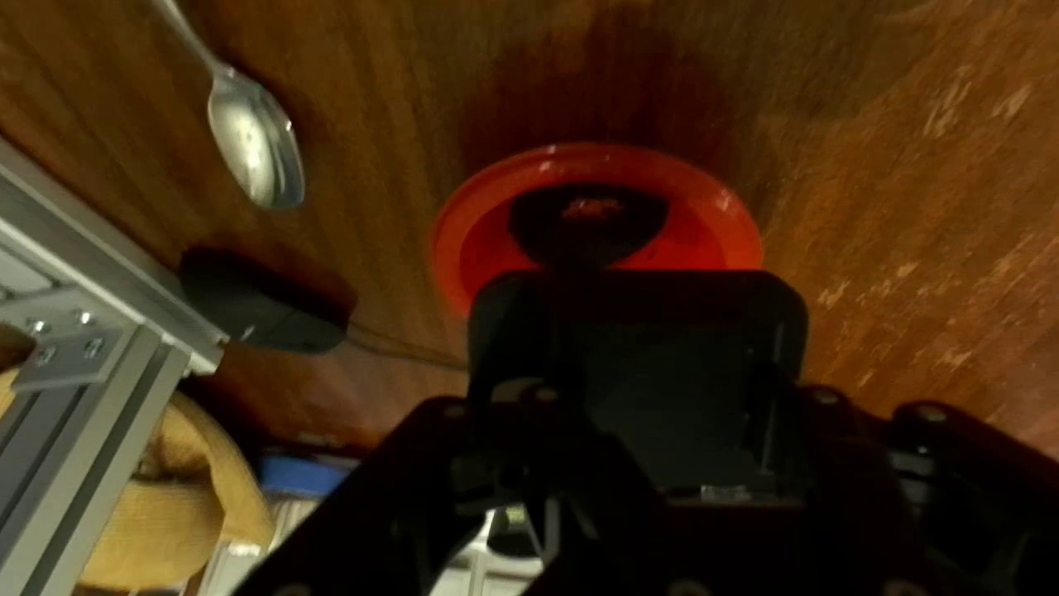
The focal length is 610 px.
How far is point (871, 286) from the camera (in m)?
0.34
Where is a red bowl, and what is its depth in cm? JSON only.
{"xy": [697, 195], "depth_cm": 23.6}
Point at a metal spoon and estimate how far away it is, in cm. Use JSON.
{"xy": [251, 127], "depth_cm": 27.2}
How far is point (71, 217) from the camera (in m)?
0.33
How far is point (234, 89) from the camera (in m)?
0.26
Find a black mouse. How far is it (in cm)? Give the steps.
Pixel: (266, 311)
Edge pixels: (241, 340), (276, 274)
Size in the image = sqrt((276 - 241)^2 + (340 - 274)^2) = 75 px
Real size ≈ 4.8 cm
Distance from the camera = focal length * real size / size in the image = 610 * 4.8 / 75 = 39.0 cm
